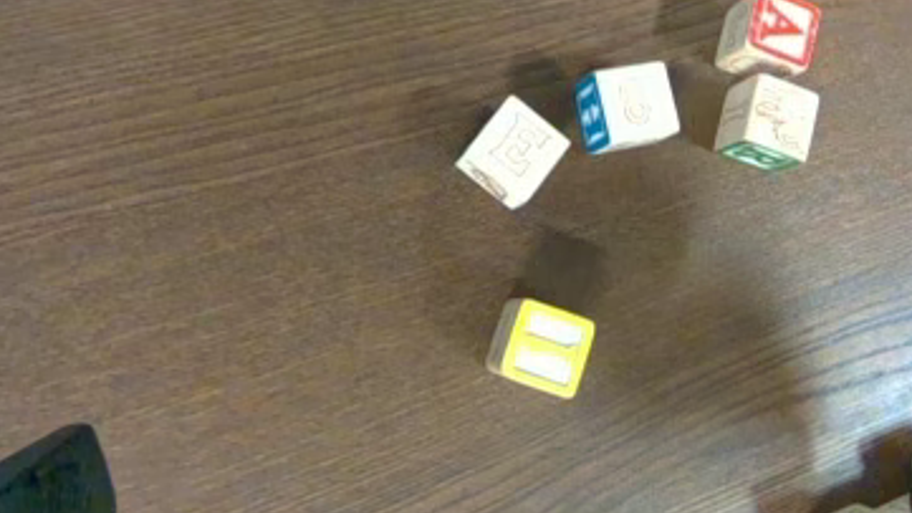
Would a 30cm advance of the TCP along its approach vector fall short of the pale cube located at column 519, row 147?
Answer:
no
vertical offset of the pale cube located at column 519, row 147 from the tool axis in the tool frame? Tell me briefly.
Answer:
Move 0.06m down.
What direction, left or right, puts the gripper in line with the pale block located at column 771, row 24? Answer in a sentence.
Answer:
From the hand's current position, the pale block located at column 771, row 24 is to the right.
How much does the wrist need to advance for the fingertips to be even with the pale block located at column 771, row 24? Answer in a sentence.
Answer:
The forward offset of the pale block located at column 771, row 24 from the gripper's fingertips along the tool axis is 0.27m.
